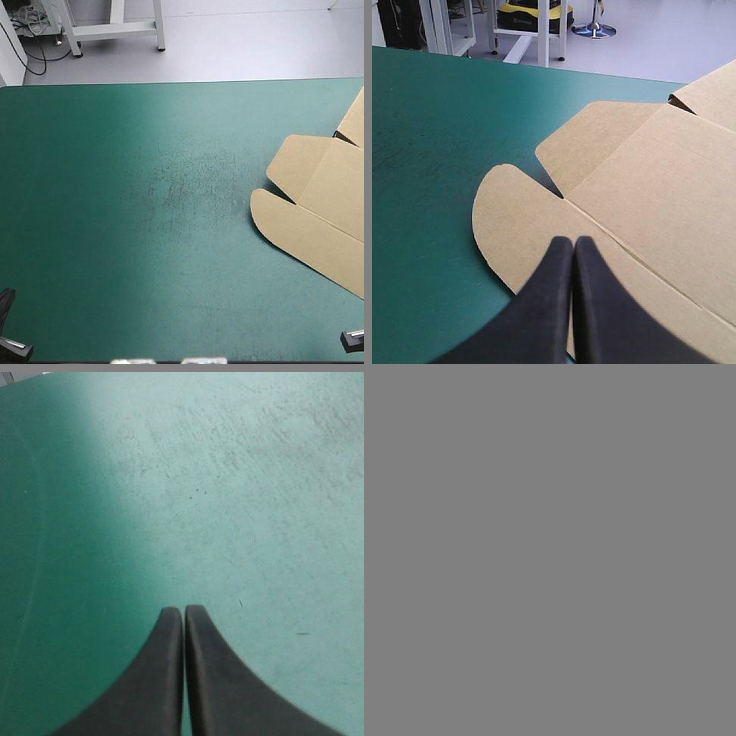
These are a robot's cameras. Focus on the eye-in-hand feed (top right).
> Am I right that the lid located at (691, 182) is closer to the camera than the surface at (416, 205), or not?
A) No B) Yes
B) Yes
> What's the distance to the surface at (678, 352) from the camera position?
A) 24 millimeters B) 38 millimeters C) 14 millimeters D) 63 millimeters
D) 63 millimeters
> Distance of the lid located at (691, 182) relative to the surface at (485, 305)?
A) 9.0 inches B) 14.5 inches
A) 9.0 inches
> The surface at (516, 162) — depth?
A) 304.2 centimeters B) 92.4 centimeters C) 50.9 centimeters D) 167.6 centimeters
C) 50.9 centimeters
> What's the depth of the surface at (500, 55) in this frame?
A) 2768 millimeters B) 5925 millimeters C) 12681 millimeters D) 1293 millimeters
A) 2768 millimeters
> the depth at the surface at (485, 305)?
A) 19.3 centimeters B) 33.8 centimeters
B) 33.8 centimeters
